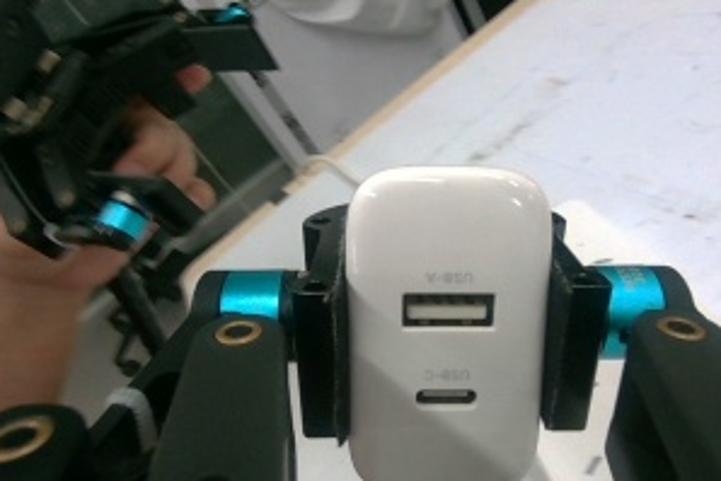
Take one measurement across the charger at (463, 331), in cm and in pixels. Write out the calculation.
Physical size ~ 3.2 cm
Opposite edges: (352, 331), (543, 331)
Size in pixels = 543 - 352 = 191 px
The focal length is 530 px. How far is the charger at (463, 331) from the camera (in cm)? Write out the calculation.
Depth = focal length * physical size / size in pixels = 530 * 3.2 / 191 = 8.9 cm
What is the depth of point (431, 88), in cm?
57.9
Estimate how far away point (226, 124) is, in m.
2.51
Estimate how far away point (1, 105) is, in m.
0.22
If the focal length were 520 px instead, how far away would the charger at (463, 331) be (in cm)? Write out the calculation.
Depth = focal length * physical size / size in pixels = 520 * 3.2 / 191 = 8.7 cm
